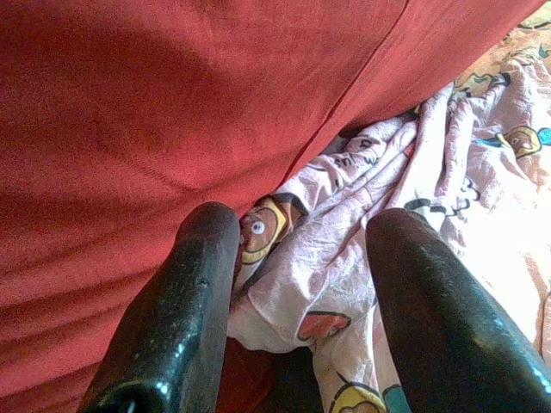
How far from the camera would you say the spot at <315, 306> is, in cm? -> About 34.4cm.
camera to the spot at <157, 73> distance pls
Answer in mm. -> About 86mm.
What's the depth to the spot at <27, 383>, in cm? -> About 16.8cm.
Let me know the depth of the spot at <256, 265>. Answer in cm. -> About 33.3cm.
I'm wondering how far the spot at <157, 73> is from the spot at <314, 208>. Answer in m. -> About 0.290m.
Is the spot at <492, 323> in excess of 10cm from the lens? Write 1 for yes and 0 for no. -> 0
